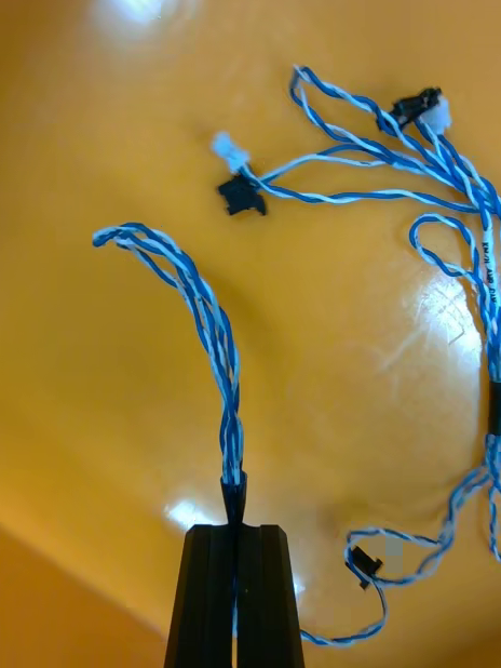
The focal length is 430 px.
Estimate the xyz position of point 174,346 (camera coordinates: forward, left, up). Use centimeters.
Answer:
(13.5, 2.4, -0.4)

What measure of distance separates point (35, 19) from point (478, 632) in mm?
261

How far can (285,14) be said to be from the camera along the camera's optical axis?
0.346ft

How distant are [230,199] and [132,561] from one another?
0.141 metres

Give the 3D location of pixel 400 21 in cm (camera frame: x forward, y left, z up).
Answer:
(10.6, -3.7, 7.8)

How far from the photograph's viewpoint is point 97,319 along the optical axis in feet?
0.435

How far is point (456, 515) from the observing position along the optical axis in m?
0.156

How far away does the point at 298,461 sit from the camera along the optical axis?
14.9 cm

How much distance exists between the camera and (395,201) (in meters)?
0.120

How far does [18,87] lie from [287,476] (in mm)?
144

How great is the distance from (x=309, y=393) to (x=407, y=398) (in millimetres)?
32

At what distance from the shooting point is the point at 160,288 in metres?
0.129

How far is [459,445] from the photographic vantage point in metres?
0.146

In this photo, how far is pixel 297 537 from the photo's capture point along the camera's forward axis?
0.160 meters

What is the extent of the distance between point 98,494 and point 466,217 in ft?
0.499

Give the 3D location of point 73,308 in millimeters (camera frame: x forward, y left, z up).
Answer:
(131, 55, 8)

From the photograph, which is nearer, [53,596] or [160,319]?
[160,319]

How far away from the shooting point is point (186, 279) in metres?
0.128

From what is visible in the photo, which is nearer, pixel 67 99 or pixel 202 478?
pixel 67 99

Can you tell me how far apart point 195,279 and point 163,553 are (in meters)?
0.109

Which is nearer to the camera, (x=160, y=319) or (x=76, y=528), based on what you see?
(x=160, y=319)
